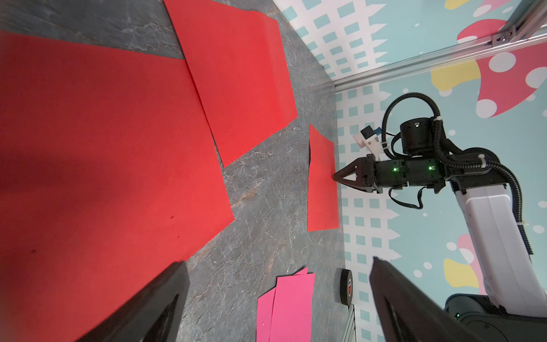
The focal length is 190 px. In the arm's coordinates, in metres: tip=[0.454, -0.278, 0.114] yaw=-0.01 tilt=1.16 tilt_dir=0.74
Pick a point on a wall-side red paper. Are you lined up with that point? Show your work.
Wall-side red paper: at (114, 202)
Going straight down, the gripper lands at: (167, 252)
Error right in the picture ~ -0.036 m
Error up in the picture ~ 0.034 m
Picture right, in the arm's axes = (cos(yaw), sin(yaw)) = (cos(-0.01), sin(-0.01)) = (1.000, -0.010)
Picture up, in the arm's axes = (-sin(yaw), cos(yaw)) = (0.010, 1.000)
Move = error right * picture right + error up * picture up = -0.036 * (1.000, -0.010) + 0.034 * (0.010, 1.000) = (-0.036, 0.034) m
Goal = tip + move = (0.454, -0.278) + (-0.036, 0.034) = (0.418, -0.244) m
Length of the move = sqrt((-0.036)**2 + 0.034**2) = 0.050 m
Lined up (within 0.02 m)? 0.050 >= 0.02, so no
